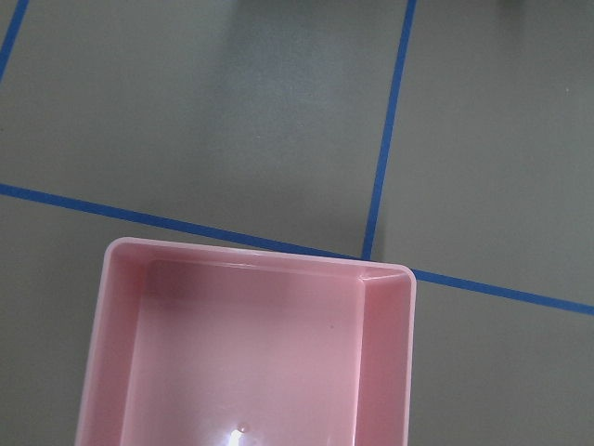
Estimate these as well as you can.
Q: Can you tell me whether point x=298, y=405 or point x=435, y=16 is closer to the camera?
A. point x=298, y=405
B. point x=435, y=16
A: A
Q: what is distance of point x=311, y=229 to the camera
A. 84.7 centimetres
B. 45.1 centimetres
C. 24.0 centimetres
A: B
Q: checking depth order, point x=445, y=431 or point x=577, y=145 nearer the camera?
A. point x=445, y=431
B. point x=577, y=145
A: A
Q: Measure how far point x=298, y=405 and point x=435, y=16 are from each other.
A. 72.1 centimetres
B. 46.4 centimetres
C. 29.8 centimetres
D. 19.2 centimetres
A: B
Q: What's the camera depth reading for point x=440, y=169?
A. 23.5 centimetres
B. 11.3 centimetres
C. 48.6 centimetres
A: C
